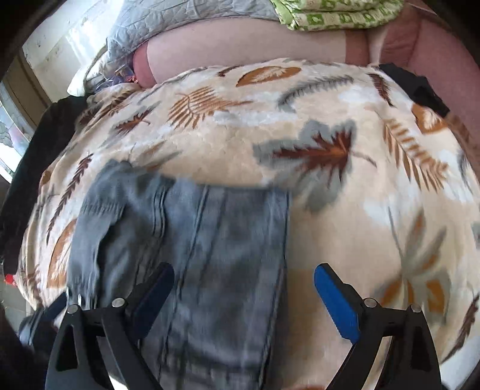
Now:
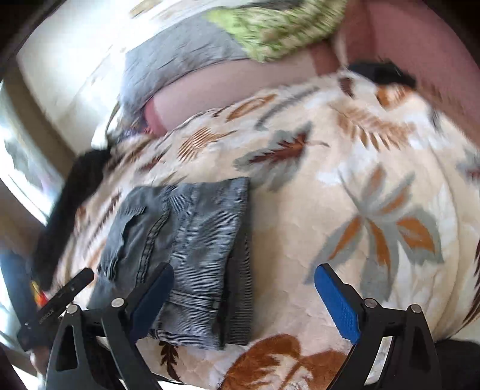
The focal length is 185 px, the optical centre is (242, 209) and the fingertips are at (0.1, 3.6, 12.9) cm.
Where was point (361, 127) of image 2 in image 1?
[403, 150]
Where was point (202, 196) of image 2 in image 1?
[222, 218]
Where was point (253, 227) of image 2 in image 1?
[287, 263]
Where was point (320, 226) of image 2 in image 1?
[366, 280]
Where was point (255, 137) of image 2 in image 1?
[279, 119]
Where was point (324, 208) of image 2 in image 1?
[371, 255]
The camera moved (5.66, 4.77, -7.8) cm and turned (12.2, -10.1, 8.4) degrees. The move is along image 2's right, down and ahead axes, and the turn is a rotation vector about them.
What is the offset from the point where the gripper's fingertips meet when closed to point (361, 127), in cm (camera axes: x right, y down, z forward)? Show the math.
Same point in image 1: (403, 150)
Lens distortion: too large to triangulate
Depth by eye ≈ 22.1 cm
Right of the camera ≈ 18.4 cm
Down from the camera ≈ -12.7 cm
Offset = (right, down, depth) - fingertips = (18.4, -12.7, 22.1) - (0.1, 3.6, 12.9) = (18.3, -16.3, 9.2) cm
If I closed now, would that point be between the fingertips? no
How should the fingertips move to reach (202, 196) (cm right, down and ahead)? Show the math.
Same point in image 1: (222, 218)
Lens distortion: small
Corrected for the turn = (222, 218) rotated by (-12.2, 10.1, -8.4) degrees = (259, 259)
Parallax in y = 259 - 196 = 63 px
Pixels from centre = 259 - 209 = 50 px
Depth = (focal length · move down - pixels from centre · move ahead) / parallax = (185 · 4.77 - 50 · (-7.8)) / 63 = (882.45 - (-390)) / 63 = 1272.45 / 63 = 20.2 cm
Right of the camera = (x - centre x) · depth / focal length = (202 - 242) · 20.2 / 185 = -4.4 cm
Down from the camera = (y - centre y) · depth / focal length = (196 - 209) · 20.2 / 185 = -1.4 cm
Offset = (right, down, depth) - fingertips = (-4.4, -1.4, 20.2) - (0.1, 3.6, 12.9) = (-4.5, -5.0, 7.3) cm
If I closed now, would that point be between the fingertips? no
